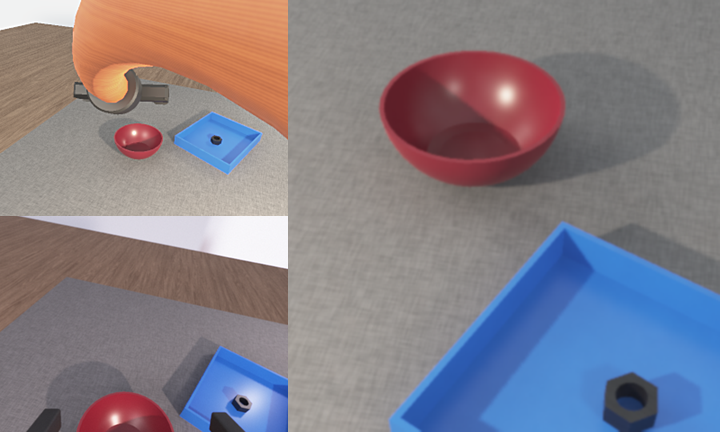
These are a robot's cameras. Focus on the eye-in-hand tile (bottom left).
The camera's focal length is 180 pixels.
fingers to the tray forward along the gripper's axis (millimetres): 228
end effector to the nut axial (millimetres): 188
